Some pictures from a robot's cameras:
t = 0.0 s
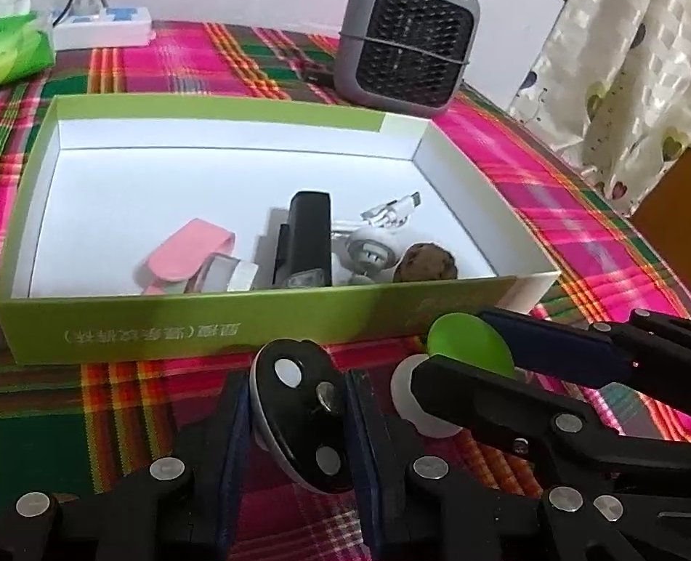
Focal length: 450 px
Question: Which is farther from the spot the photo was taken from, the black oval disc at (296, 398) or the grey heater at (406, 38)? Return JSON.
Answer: {"estimate": "grey heater"}

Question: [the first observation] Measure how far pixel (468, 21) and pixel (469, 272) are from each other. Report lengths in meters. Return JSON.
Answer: {"estimate_m": 0.237}

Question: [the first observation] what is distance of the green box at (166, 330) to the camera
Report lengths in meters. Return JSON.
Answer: {"estimate_m": 0.134}

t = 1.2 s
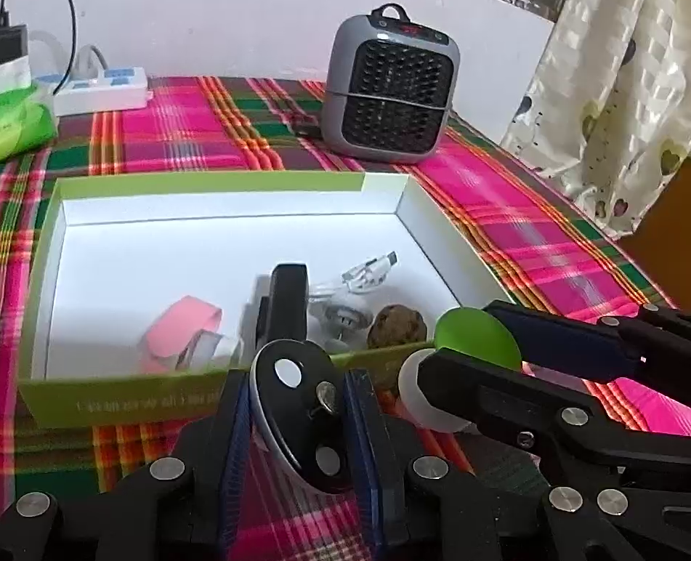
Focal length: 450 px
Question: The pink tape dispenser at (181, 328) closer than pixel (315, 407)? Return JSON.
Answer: {"estimate": false}

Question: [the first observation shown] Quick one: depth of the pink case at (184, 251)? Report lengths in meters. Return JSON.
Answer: {"estimate_m": 0.154}

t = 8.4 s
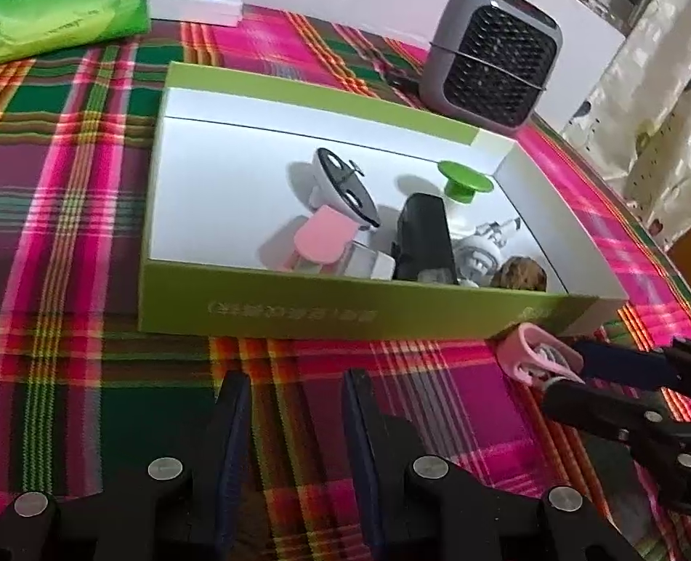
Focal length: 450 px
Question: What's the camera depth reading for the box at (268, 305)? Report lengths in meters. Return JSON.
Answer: {"estimate_m": 0.139}

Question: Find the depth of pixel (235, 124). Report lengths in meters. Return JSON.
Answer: {"estimate_m": 0.239}

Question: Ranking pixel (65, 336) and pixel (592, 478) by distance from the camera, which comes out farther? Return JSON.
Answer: {"estimate": "pixel (592, 478)"}

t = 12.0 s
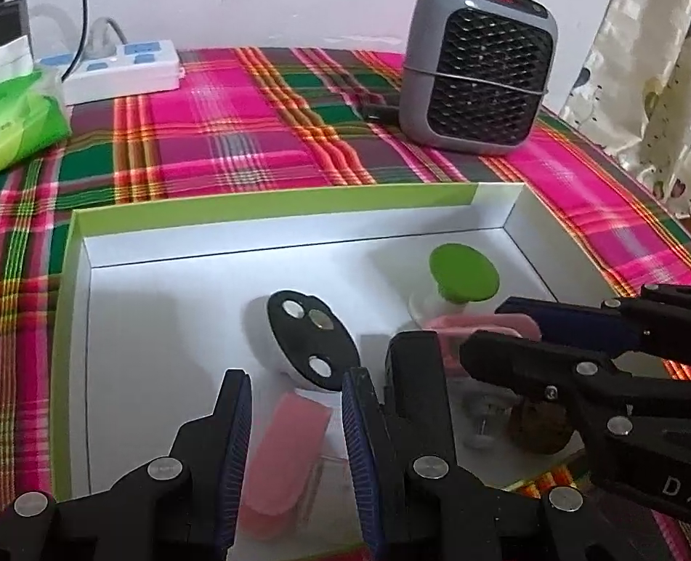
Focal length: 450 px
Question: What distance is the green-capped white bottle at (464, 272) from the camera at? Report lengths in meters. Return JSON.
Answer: {"estimate_m": 0.189}

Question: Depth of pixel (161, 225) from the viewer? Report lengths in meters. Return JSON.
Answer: {"estimate_m": 0.182}

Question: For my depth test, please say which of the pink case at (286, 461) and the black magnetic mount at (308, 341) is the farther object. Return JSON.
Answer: {"estimate": "black magnetic mount"}

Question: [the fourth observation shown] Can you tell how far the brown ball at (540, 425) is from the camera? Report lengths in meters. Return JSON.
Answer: {"estimate_m": 0.152}

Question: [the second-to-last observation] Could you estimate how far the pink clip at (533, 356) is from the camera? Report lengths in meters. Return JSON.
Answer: {"estimate_m": 0.183}

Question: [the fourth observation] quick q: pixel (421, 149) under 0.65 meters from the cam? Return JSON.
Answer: {"estimate": true}

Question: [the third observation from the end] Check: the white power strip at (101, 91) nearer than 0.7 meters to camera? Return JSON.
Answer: {"estimate": true}

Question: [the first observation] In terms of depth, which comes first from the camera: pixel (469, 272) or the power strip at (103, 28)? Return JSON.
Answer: {"estimate": "pixel (469, 272)"}

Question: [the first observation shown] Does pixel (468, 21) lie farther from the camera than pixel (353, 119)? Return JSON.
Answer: {"estimate": true}

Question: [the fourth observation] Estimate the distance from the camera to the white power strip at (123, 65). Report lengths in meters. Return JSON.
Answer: {"estimate_m": 0.303}

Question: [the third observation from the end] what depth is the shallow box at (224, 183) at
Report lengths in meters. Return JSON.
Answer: {"estimate_m": 0.266}

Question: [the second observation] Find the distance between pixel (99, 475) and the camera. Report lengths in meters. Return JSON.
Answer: {"estimate_m": 0.145}

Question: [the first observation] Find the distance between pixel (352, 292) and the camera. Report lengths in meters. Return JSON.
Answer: {"estimate_m": 0.153}

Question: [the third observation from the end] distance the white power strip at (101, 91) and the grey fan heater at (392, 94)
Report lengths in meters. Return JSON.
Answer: {"estimate_m": 0.283}

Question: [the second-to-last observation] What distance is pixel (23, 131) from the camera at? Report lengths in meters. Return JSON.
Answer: {"estimate_m": 0.178}

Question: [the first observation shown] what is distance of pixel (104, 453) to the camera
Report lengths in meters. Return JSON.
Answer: {"estimate_m": 0.118}

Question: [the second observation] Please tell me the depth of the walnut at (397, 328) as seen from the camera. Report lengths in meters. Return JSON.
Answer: {"estimate_m": 0.213}

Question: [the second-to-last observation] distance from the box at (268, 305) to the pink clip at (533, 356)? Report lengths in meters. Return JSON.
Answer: {"estimate_m": 0.119}

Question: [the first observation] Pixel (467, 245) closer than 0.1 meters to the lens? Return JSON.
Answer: {"estimate": false}

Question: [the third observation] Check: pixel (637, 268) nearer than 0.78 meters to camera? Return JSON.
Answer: {"estimate": true}

